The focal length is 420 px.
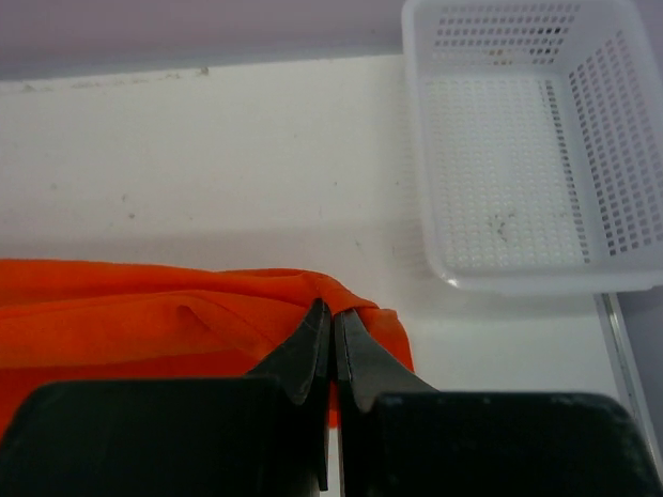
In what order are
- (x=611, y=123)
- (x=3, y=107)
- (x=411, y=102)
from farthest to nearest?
(x=3, y=107)
(x=611, y=123)
(x=411, y=102)

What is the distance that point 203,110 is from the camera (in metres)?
0.548

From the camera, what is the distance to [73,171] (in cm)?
52.2

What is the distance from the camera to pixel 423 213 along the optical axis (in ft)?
1.297

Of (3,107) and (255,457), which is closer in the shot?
(255,457)

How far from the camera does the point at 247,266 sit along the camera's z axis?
1.597 ft

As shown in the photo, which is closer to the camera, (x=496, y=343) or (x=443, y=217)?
(x=496, y=343)

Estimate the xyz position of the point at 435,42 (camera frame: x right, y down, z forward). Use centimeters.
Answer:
(12.9, -25.5, 52.0)

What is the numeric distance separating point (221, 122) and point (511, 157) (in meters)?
0.371

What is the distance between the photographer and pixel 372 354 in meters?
0.092

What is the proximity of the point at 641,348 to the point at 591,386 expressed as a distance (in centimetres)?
8.6

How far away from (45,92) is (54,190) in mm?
147

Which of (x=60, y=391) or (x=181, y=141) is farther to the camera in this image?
(x=181, y=141)

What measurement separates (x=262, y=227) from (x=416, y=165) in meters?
0.195

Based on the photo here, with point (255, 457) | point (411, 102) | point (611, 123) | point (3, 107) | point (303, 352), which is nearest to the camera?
point (255, 457)

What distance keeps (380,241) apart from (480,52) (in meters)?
0.283

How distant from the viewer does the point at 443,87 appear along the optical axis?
0.558m

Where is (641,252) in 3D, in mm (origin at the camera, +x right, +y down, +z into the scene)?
(328, 4, 436)

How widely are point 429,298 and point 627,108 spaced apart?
0.306 meters

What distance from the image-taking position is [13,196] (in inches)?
20.17

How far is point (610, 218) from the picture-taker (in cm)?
47.9

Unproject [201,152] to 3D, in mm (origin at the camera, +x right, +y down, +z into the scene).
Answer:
(-162, -120, 530)

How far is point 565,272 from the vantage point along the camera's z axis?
0.480 metres
